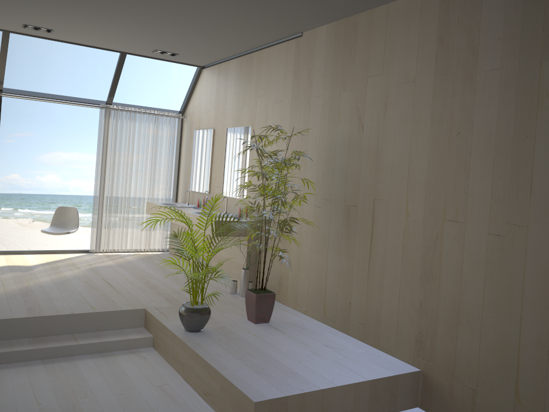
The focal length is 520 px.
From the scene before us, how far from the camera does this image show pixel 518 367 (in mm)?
3113

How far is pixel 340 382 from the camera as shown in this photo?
11.2ft

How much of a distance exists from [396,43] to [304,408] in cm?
274

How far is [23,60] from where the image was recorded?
1584cm

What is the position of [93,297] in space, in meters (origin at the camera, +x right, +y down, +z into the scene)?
(-1.73, 0.87, 5.08)

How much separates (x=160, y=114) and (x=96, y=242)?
205cm

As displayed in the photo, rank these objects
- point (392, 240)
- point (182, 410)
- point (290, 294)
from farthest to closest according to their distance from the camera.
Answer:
point (290, 294) > point (392, 240) > point (182, 410)

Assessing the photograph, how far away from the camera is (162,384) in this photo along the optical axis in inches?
152

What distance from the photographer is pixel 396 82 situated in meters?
4.03

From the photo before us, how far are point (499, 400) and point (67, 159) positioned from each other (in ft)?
52.0

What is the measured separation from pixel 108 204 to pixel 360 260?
4.38m

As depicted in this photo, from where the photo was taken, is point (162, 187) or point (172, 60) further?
point (162, 187)

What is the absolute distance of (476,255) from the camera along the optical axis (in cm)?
337

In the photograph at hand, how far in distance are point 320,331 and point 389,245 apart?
40.3 inches

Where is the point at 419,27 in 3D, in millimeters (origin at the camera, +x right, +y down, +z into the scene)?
(1087, -1335, 3830)

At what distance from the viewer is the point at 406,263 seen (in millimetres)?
3894

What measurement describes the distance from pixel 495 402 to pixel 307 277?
210 cm

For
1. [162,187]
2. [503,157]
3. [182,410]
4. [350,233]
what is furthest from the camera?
[162,187]

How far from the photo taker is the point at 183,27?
17.4 ft

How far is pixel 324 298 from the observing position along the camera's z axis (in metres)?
4.75

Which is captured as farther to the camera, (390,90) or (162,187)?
(162,187)

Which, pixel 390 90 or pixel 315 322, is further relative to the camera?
pixel 315 322

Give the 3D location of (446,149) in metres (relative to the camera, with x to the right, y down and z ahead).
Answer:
(1.20, -0.39, 3.59)
